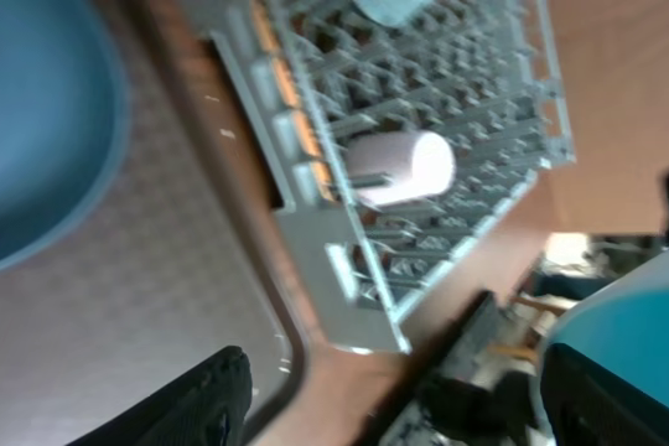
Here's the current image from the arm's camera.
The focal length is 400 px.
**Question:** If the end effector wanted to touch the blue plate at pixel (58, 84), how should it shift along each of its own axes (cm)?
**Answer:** Go 20.2 cm left, 4.1 cm up and 18.4 cm forward.

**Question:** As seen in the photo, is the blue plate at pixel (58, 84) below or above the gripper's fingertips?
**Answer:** In the photo, the blue plate at pixel (58, 84) is above the gripper's fingertips.

